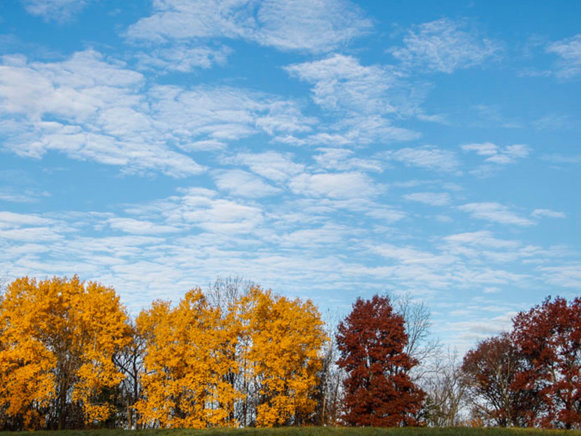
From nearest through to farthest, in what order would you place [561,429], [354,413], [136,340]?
[561,429] < [354,413] < [136,340]

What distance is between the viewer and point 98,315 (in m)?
41.9

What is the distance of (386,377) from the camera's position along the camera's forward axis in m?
38.2

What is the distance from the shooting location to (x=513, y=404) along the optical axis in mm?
44143

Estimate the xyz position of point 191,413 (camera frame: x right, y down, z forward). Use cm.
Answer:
(-710, 1405, 3902)

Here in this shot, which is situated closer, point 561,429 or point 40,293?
point 561,429

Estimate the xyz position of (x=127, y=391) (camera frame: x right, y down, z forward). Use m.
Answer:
(-13.78, 14.61, 45.62)

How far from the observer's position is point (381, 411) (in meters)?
37.1

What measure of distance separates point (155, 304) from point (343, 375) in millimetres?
20971

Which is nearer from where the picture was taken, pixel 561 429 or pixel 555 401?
pixel 561 429

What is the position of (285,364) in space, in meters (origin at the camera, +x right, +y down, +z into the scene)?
(-0.36, 10.49, 38.97)

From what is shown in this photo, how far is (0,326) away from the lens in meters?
41.9

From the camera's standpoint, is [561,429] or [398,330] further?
[398,330]

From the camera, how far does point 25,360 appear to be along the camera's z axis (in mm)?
39243

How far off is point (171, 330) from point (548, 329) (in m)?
27.1

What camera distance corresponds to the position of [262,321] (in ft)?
136

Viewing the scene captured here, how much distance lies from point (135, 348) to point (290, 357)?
14.7 metres

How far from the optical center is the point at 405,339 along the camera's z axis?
1557 inches

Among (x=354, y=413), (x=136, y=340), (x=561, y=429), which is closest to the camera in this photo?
(x=561, y=429)

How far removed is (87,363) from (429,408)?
26.1 meters

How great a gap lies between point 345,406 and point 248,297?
1058cm

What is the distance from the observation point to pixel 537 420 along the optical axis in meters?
41.2

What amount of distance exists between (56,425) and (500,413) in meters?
35.2
